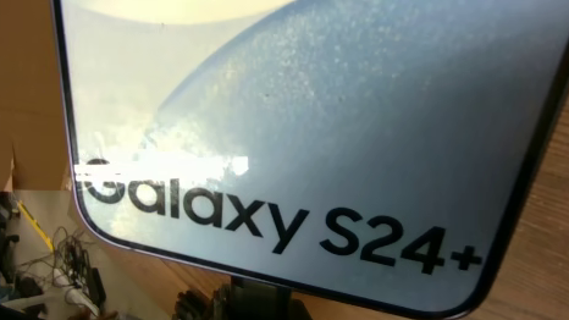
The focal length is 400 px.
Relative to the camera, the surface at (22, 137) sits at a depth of twenty-nine inches.
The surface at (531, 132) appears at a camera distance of two inches.
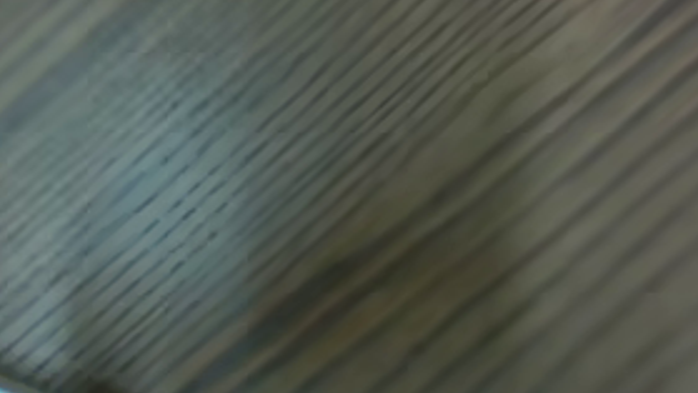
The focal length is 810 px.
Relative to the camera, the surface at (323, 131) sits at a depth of eight inches.
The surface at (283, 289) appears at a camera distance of eight inches.
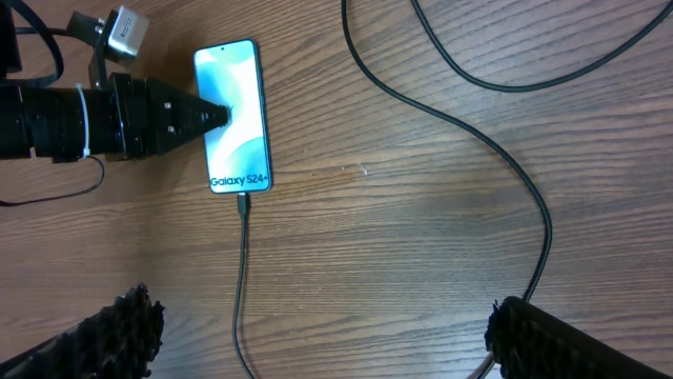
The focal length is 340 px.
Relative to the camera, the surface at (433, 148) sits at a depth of twelve inches.
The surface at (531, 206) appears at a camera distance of eleven inches.
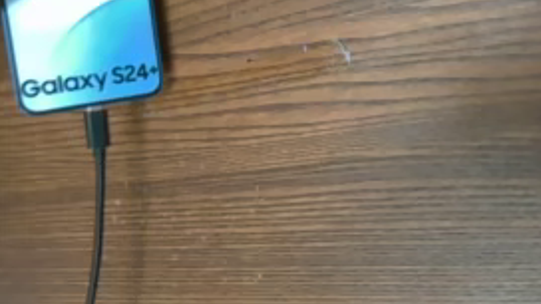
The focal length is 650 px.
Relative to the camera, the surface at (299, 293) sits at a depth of fourteen inches.
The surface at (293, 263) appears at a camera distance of fourteen inches.
